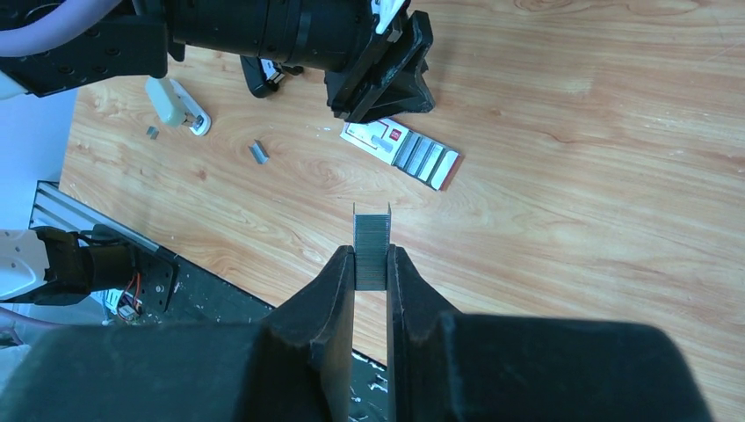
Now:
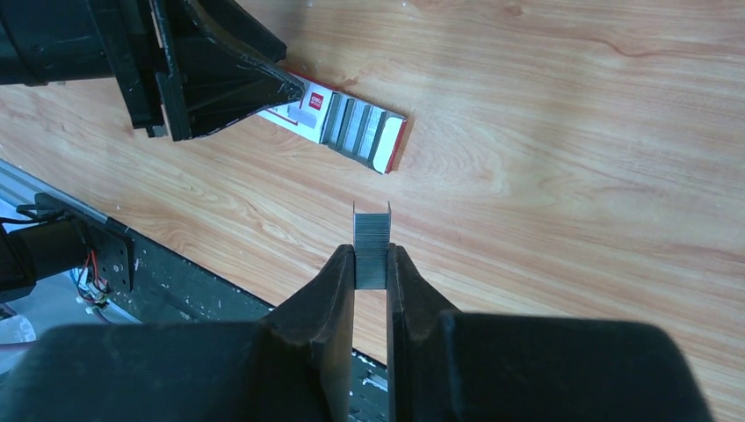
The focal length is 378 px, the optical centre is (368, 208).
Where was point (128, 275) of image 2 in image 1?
[167, 296]
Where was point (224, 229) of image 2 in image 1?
[268, 255]
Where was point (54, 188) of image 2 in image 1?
[114, 221]
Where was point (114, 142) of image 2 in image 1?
[185, 184]
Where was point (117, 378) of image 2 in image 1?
on the gripper
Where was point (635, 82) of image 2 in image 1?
[567, 157]
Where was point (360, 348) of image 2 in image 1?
[372, 355]
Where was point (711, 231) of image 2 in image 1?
[619, 249]
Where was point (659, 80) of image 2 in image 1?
[580, 156]
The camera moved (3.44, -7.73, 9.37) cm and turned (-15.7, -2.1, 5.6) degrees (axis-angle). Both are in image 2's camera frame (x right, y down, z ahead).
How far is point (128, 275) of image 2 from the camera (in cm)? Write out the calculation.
Same point in image 1: (167, 296)
Lens distortion: small
With the camera's turn undone = (167, 296) rotated by (15.7, 2.1, -5.6) degrees = (194, 208)
Disparity in y = 208 - 275 = -67 px
Pixels from centre = 208 - 208 = 0 px
Depth = (focal length * move down - pixels from centre * move ahead) / disparity = (378 * (-7.73) - 0 * 9.37) / (-67) = (-2921.94 - 0) / (-67) = -2921.94 / (-67) = 43.6 cm
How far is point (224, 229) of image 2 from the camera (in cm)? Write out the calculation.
Same point in image 1: (268, 255)
Lens distortion: small
With the camera's turn undone = (268, 255) rotated by (15.7, 2.1, -5.6) degrees = (283, 160)
Disparity in y = 160 - 229 = -69 px
Pixels from centre = 160 - 208 = -48 px
Depth = (focal length * move down - pixels from centre * move ahead) / disparity = (378 * (-7.73) - (-48) * 9.37) / (-69) = (-2921.94 - (-449.76)) / (-69) = -2472.18 / (-69) = 35.8 cm
